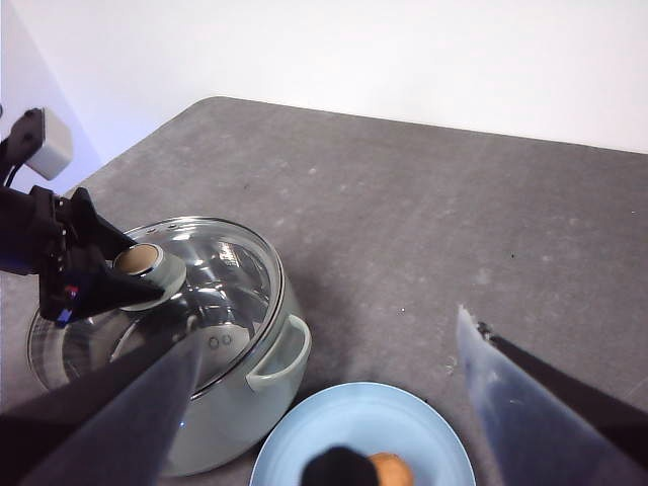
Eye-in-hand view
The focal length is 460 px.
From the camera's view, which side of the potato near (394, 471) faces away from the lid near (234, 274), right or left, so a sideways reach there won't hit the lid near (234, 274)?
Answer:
right
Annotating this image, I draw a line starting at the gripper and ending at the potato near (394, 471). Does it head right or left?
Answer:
right
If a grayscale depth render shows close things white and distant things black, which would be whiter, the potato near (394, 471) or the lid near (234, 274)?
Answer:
the potato
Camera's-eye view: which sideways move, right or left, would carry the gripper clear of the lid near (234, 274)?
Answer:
right
